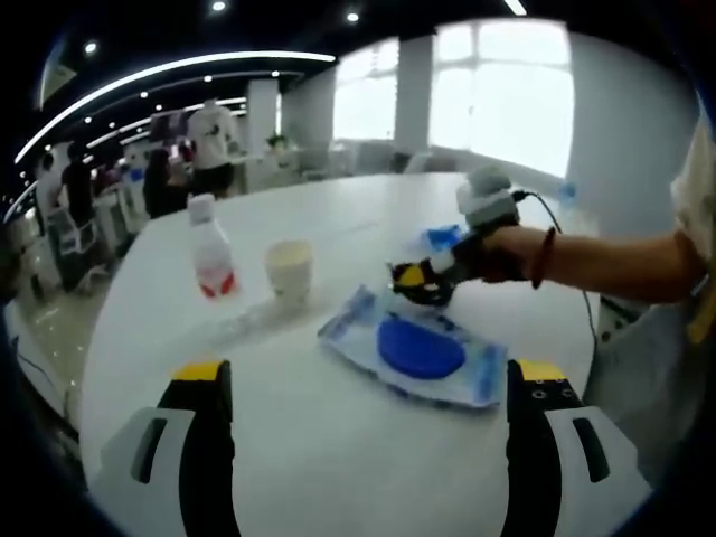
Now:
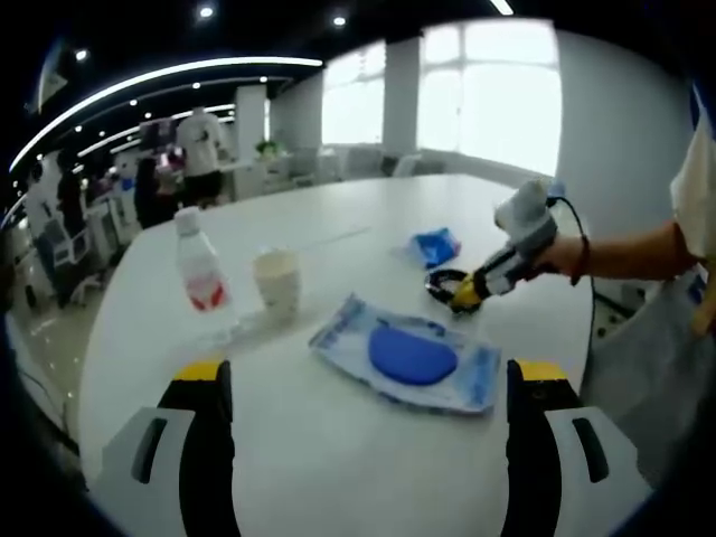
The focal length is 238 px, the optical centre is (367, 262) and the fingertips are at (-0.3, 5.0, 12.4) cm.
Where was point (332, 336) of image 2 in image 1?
[341, 327]
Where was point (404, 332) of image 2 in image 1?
[413, 326]
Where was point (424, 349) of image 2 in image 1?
[432, 343]
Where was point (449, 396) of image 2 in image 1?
[456, 391]
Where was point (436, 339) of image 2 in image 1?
[445, 333]
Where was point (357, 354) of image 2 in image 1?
[366, 345]
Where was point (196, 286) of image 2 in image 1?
[206, 274]
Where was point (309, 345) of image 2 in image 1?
[318, 335]
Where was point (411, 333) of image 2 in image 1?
[419, 327]
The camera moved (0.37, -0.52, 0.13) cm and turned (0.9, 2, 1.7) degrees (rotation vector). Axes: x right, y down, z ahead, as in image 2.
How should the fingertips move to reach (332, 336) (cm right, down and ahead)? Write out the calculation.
Match in image 1: (341, 327)
Lens distortion: small
With the camera's turn undone = (341, 327) rotated by (-0.9, -2, -1.7) degrees = (334, 332)
Shift in y = 332 − 336 = -4 px, too small to triangulate
Depth ≈ 27.3 cm
Right of the camera ≈ -4.2 cm
Down from the camera ≈ 8.8 cm
Offset = (right, down, depth) − fingertips = (-4.2, 8.8, 27.3) − (-0.3, 5.0, 12.4) = (-3.9, 3.8, 14.9) cm
Is that point where the fingertips would close? no
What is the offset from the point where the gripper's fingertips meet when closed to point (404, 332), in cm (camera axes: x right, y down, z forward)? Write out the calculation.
Match in image 1: (413, 326)
Lens distortion: small
With the camera's turn undone = (413, 326) rotated by (-0.9, -2, -1.7) degrees = (407, 328)
Shift in y = 328 − 332 = -4 px, too small to triangulate
Depth ≈ 29.1 cm
Right of the camera ≈ 4.7 cm
Down from the camera ≈ 8.9 cm
Offset = (right, down, depth) − fingertips = (4.7, 8.9, 29.1) − (-0.3, 5.0, 12.4) = (5.0, 3.9, 16.7) cm
Is that point where the fingertips would close? no
